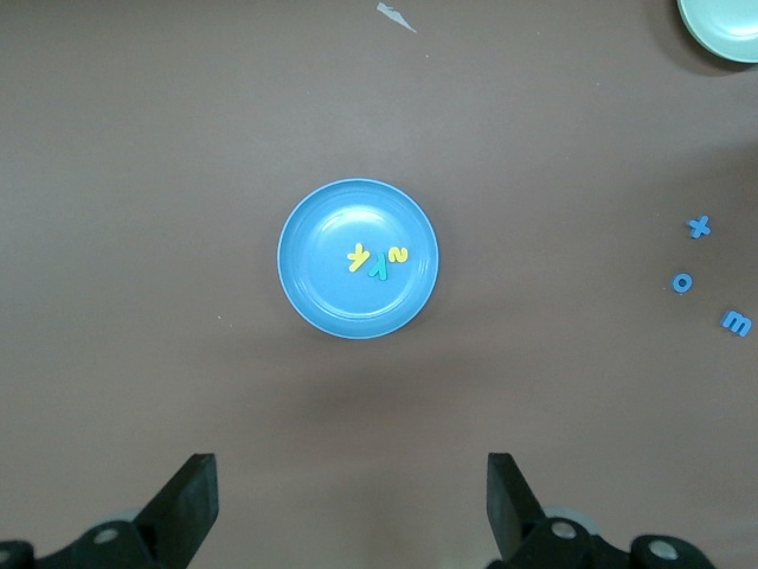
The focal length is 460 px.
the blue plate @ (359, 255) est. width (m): 0.20
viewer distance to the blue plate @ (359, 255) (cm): 58
